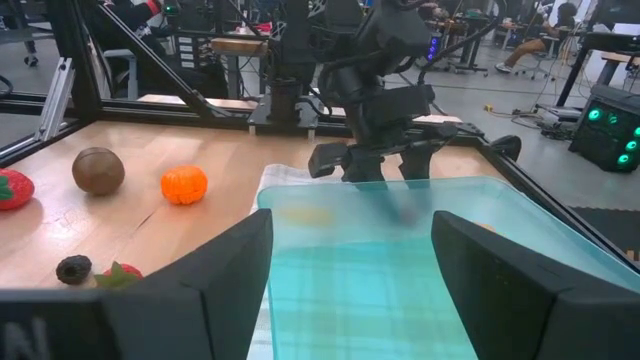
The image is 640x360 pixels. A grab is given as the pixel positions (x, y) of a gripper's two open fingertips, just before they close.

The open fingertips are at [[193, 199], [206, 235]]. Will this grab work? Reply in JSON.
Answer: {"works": false, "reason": "finger_hits_object"}

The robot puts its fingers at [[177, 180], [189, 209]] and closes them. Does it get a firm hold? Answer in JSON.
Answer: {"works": true}

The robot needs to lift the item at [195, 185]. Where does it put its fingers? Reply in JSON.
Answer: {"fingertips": [[152, 202], [216, 184]]}

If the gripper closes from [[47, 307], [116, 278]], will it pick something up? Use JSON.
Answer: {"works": false, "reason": "misses"}

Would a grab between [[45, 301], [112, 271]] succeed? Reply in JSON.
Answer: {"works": false, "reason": "slips"}

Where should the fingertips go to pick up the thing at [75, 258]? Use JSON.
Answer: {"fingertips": [[42, 289], [107, 262]]}

